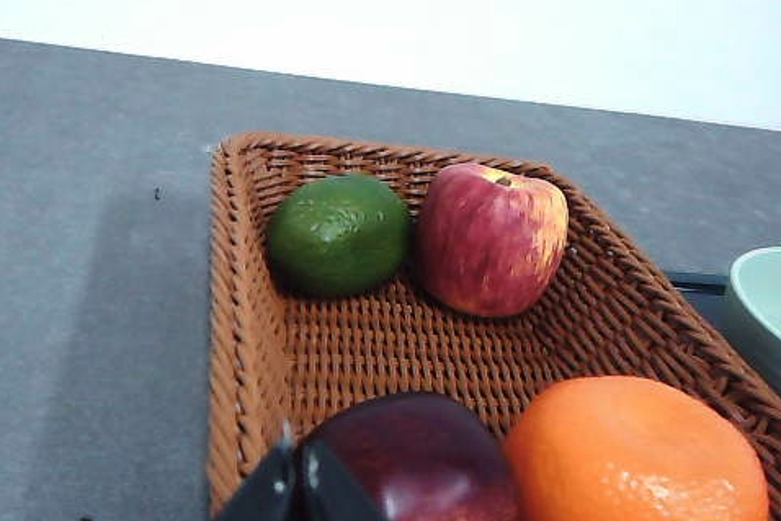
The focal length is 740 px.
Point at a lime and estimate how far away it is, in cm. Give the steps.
Location: (340, 227)
Edge pixels: (268, 235), (407, 235)
Span in the image = 407 - 268 = 139 px
Actual span: about 6.8 cm
Depth = focal length * actual span / span in the image = 740 * 6.8 / 139 = 36.2 cm
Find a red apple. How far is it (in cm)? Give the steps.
Location: (492, 224)
Edge pixels: (417, 225), (559, 259)
Span in the image = sqrt((559 - 417)^2 + (259 - 225)^2) = 146 px
Actual span: about 6.7 cm
Depth = focal length * actual span / span in the image = 740 * 6.7 / 146 = 34.0 cm
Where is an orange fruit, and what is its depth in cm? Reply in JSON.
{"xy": [641, 489], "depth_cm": 20.9}
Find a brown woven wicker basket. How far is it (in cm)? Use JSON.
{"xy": [293, 358], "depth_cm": 32.4}
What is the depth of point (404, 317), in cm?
36.6
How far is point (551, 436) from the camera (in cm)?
22.9
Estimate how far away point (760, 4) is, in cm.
71.3
